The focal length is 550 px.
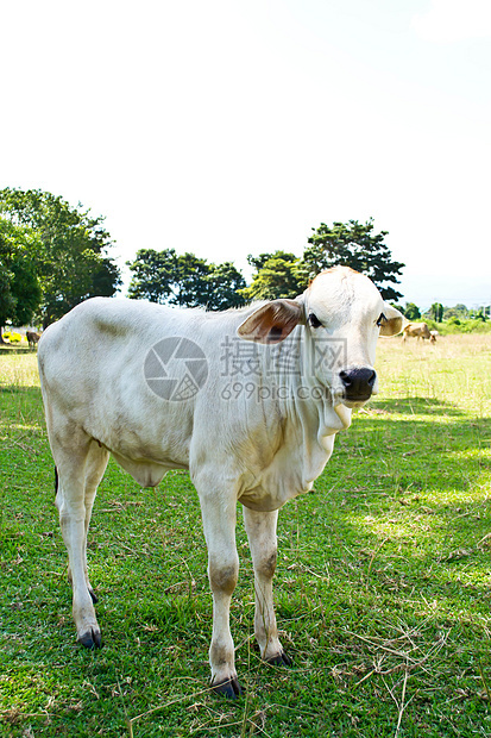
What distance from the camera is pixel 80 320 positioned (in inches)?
126

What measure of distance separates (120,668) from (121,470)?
3.34 m

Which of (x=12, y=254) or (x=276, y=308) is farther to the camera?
(x=12, y=254)

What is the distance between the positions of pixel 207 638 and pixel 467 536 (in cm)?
216

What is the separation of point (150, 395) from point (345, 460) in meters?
3.71

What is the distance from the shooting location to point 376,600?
10.6 feet

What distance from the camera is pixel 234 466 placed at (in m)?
2.51

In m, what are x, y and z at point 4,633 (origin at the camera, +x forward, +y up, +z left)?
(2.93, -1.42, 1.30)

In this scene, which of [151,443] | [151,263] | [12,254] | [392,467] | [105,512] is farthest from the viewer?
[151,263]

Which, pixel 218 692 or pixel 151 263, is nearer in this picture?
pixel 218 692

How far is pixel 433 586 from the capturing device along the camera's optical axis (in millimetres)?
3381

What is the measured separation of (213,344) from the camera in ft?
9.25

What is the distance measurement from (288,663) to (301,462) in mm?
1032

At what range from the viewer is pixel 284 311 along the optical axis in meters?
2.50

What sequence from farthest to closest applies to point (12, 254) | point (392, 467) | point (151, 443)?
point (12, 254)
point (392, 467)
point (151, 443)

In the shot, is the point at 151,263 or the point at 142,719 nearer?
the point at 142,719

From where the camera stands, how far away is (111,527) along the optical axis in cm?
429

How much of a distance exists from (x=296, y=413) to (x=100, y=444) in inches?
54.5

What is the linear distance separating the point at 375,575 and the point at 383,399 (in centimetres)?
661

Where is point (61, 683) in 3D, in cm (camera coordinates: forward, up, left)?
(256, -148, 86)

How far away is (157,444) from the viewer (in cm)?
282

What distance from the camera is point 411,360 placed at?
16.8 metres

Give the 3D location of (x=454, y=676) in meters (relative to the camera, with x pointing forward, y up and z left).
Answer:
(2.58, -1.45, -0.99)
